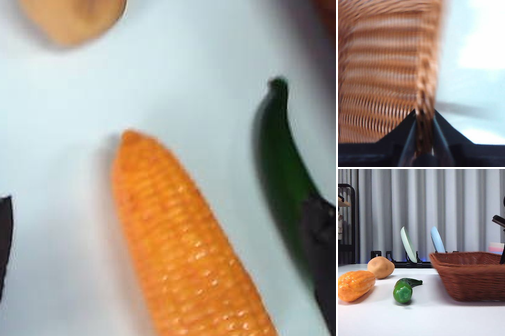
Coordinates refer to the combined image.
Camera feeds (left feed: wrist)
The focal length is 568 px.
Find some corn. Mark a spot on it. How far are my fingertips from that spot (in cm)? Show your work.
Where the fingertips would meet: at (157, 214), depth ~ 13.3 cm
Corn: at (193, 273), depth ~ 23.6 cm
Ahead = object depth - fingertip depth = 23.6 - 13.3 = 10.3 cm
Right of the fingertips ~ 1.5 cm
Down from the fingertips ~ 4.5 cm
Total distance = sqrt(ahead**2 + right**2 + down**2) = sqrt(10.3**2 + 1.5**2 + 4.5**2) = 11.3 cm
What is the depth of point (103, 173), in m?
0.306
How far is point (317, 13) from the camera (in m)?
0.416
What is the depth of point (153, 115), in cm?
33.4
